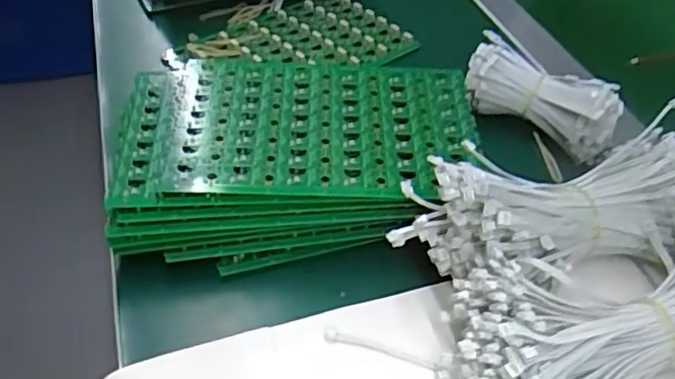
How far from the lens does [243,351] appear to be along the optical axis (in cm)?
32.4

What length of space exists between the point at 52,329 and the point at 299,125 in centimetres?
169.4

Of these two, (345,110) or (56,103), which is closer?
(345,110)

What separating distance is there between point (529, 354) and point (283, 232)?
0.479 ft

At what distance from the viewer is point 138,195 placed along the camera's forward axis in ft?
1.12

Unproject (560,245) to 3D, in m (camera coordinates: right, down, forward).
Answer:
(0.114, 0.029, 0.323)

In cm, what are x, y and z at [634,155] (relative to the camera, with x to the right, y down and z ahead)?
(17.0, -1.9, 36.1)

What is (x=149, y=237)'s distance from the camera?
0.34m

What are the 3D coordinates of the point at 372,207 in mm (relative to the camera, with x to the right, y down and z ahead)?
(19, 10, 346)

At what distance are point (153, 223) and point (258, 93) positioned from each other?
0.11 metres

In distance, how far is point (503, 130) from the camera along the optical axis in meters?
0.46

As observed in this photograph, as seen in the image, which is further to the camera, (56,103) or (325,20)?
(56,103)

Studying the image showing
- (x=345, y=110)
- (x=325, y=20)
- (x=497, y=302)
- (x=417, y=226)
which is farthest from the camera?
(x=325, y=20)

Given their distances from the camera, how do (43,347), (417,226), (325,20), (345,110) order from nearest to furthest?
1. (417,226)
2. (345,110)
3. (325,20)
4. (43,347)

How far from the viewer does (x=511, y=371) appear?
0.882 ft

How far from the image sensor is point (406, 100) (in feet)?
1.29

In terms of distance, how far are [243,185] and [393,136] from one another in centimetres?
9.5

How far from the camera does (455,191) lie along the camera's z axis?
306 mm

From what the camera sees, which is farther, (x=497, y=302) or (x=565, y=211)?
(x=565, y=211)

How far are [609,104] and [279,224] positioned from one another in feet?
0.76

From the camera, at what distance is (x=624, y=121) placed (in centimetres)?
42.2

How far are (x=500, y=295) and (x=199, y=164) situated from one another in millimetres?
176

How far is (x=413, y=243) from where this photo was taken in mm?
355
